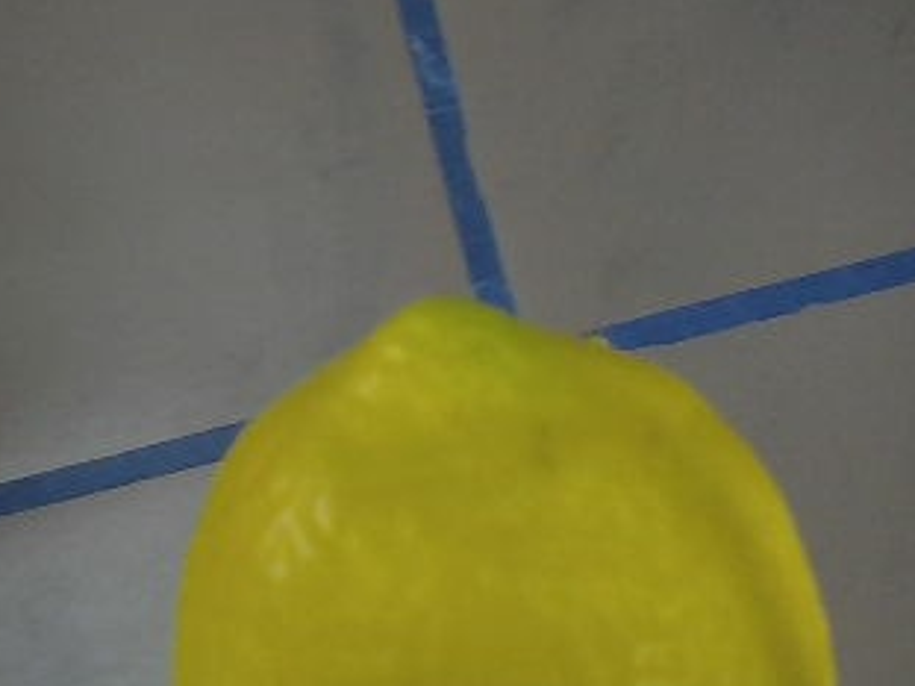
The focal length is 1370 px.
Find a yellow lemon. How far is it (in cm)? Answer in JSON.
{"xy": [504, 666], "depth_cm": 12.9}
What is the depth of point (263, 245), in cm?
37.7
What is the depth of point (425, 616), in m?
0.130
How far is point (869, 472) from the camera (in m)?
0.400
